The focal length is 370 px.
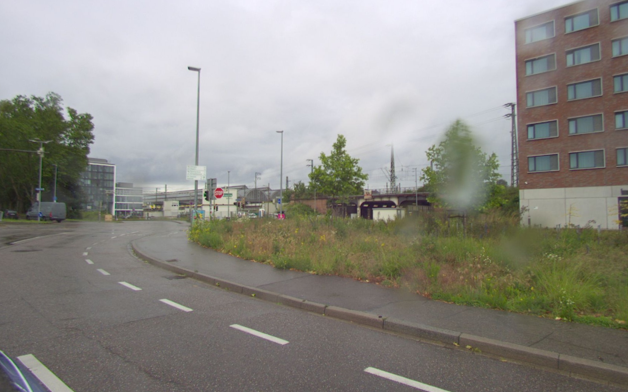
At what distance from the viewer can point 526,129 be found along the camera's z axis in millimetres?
34977

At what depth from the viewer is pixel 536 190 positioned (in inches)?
1339

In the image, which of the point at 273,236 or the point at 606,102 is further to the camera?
the point at 606,102

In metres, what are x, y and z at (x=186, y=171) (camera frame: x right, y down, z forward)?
(-6.66, -1.27, 19.30)

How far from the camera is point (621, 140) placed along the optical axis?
30208 millimetres

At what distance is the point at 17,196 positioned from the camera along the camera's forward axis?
229 feet

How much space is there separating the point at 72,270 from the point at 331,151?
18.2 meters

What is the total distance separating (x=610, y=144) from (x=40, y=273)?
127ft

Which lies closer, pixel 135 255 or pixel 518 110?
pixel 135 255

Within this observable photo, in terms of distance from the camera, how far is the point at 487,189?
14.9 metres

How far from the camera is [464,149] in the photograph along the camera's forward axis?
1624 centimetres

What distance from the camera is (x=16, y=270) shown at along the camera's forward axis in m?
8.44

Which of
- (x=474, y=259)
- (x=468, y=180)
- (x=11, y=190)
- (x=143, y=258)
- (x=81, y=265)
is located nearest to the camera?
(x=474, y=259)

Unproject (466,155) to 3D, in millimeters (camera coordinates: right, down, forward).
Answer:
(6938, -1794, 16772)

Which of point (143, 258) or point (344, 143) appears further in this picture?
point (344, 143)

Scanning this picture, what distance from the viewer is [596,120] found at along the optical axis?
103 ft

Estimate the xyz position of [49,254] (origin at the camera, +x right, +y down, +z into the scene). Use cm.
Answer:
(-807, 175, 1126)

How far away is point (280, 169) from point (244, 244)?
22.7 metres

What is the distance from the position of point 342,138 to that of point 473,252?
15.9 meters

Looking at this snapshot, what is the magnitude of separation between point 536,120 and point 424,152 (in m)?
23.9

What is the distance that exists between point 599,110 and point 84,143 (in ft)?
244

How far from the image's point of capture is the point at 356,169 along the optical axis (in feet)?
81.2

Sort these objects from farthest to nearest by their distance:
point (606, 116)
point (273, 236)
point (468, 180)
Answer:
point (606, 116)
point (468, 180)
point (273, 236)
